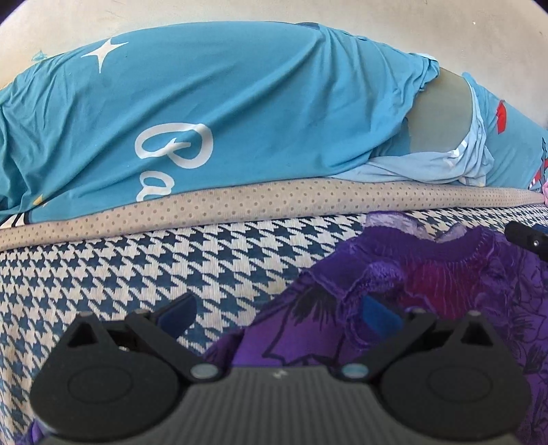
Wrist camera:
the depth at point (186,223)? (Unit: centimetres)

22.0 centimetres.

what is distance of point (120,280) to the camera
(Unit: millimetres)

178 millimetres.

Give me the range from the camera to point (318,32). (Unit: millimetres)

191 millimetres.

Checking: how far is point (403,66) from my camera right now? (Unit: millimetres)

215 millimetres.

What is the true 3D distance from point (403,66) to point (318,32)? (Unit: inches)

4.1 inches.

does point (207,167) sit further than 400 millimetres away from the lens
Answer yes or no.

No.

